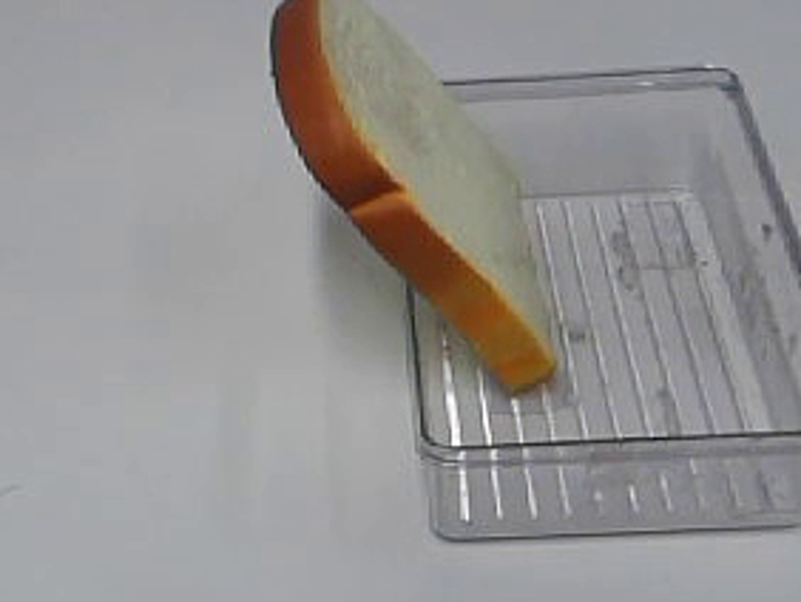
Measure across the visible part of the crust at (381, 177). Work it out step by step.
True size ≈ 14.7 cm
Edges: (277, 8), (510, 388)
Size in the image = √((510 - 277)² + (388 - 8)²) = 446 px
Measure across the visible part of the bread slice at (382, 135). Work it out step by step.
True size ≈ 14.1 cm
Edges: (276, 11), (550, 330)
Size in the image = √((550 - 276)² + (330 - 11)²) = 421 px
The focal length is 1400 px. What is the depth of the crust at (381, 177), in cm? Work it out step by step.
Depth = focal length × true size / size in the image = 1400 × 14.7 / 446 = 46.1 cm
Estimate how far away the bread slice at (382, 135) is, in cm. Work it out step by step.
Depth = focal length × true size / size in the image = 1400 × 14.1 / 421 = 46.9 cm
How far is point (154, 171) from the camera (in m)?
0.587
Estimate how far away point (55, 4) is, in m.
0.674
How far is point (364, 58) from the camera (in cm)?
45.3
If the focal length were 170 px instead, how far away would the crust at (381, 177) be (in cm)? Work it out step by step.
Depth = focal length × true size / size in the image = 170 × 14.7 / 446 = 5.6 cm
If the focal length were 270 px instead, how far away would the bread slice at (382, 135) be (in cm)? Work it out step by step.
Depth = focal length × true size / size in the image = 270 × 14.1 / 421 = 9.0 cm
